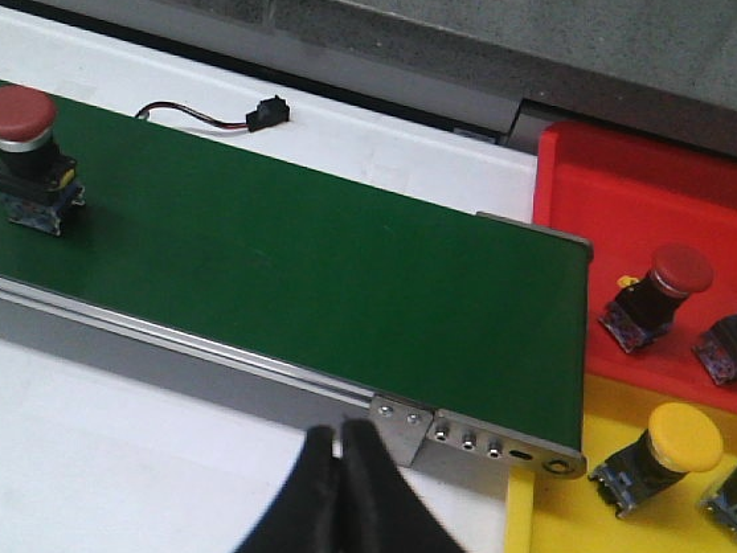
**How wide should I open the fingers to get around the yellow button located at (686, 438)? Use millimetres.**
36mm

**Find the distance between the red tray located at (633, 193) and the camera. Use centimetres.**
56.0cm

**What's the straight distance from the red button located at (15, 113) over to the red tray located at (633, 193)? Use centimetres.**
47.4cm

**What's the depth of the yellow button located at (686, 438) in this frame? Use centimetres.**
33.5cm

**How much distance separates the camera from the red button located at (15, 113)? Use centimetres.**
32.3cm

